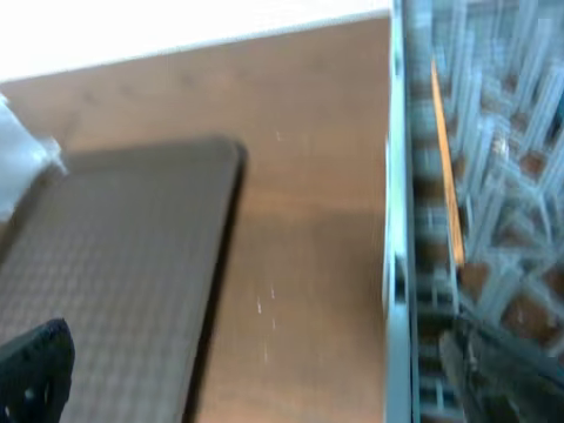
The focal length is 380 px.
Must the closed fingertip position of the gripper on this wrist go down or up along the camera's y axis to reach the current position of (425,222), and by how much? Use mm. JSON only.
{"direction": "up", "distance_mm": 26}

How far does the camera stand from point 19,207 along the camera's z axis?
47.3 centimetres

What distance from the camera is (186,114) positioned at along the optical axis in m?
0.515

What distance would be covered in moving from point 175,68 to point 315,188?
0.360 meters

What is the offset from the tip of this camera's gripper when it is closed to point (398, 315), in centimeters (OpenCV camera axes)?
(6.4, 1.7, 9.7)

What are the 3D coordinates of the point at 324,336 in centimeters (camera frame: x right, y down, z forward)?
(3.2, 9.6, 29.6)

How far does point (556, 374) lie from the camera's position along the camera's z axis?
2.68 inches

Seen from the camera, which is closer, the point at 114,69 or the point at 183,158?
the point at 183,158

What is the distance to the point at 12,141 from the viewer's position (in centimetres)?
48.2

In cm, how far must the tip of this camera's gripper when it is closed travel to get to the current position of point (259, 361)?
21.7

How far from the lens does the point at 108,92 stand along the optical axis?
0.610 metres

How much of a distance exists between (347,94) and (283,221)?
19.0 centimetres

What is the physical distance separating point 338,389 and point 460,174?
0.677 feet

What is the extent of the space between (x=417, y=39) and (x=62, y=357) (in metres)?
0.458

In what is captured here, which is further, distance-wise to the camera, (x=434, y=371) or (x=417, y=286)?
(x=417, y=286)

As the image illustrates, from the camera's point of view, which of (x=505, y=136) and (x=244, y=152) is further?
(x=244, y=152)

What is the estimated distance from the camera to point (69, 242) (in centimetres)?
41.9

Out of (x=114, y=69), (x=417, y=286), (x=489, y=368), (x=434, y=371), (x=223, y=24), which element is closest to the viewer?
(x=489, y=368)

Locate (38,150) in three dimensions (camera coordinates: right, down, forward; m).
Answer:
(-0.354, -0.088, 0.524)

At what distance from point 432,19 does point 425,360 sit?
0.348m

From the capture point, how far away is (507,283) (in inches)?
8.44

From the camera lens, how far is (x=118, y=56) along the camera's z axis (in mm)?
681

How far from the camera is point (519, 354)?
73 millimetres

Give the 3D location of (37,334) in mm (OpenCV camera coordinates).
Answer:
(-55, 28, 81)

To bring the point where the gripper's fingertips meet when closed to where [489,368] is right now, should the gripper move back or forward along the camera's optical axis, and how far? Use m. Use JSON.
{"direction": "back", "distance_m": 0.018}

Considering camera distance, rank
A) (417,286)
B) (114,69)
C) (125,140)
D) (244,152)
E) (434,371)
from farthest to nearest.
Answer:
(114,69)
(125,140)
(244,152)
(417,286)
(434,371)

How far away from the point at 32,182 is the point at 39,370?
0.517 metres
